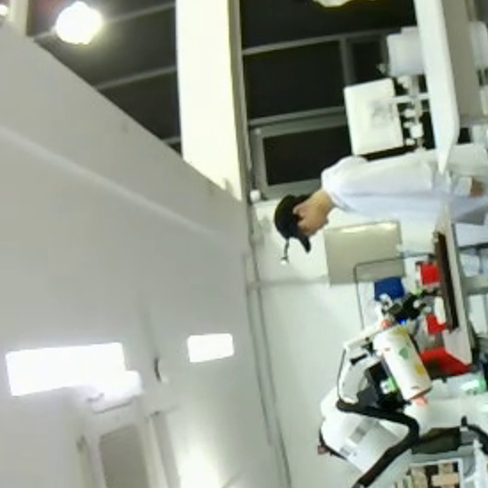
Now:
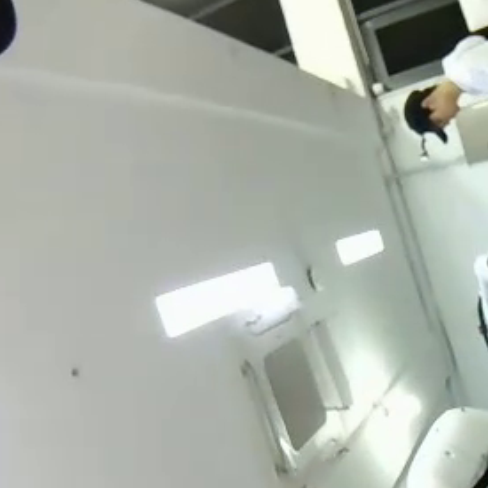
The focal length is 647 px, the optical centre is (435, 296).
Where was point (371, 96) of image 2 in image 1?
[247, 202]
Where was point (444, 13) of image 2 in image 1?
[332, 134]
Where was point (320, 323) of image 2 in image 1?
[159, 414]
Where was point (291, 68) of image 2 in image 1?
[176, 157]
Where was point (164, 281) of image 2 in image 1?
[16, 341]
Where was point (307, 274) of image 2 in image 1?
[154, 363]
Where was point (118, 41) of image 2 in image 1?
[22, 90]
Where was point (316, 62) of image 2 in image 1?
[200, 158]
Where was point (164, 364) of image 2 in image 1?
[3, 421]
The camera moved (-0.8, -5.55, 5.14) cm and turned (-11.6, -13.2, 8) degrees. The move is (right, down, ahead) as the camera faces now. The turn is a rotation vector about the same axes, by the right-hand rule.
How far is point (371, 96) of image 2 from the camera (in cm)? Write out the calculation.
In image 1: (247, 202)
Lens distortion: too large to triangulate
Depth by eye: about 596.5 cm
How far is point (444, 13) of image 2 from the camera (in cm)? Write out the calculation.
In image 1: (332, 134)
Lens distortion: too large to triangulate
Depth by eye: about 585.4 cm
